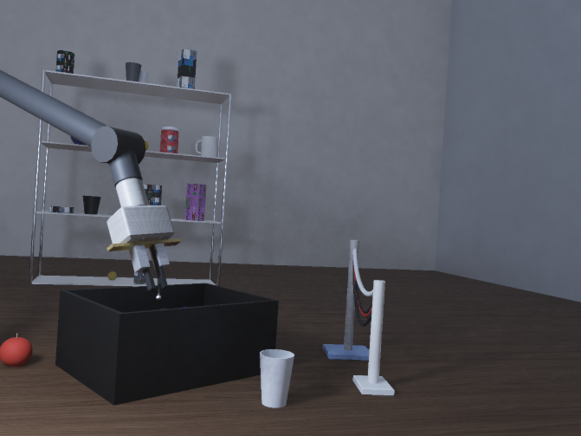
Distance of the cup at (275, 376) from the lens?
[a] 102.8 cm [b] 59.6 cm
a
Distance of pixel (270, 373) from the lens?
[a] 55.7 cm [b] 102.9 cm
b
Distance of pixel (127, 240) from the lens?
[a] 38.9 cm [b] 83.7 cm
b
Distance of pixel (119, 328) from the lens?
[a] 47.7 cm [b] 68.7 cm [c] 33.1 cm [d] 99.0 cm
d
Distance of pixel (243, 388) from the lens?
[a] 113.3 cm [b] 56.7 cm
a
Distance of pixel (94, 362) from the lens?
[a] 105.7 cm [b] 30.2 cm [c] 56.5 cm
a
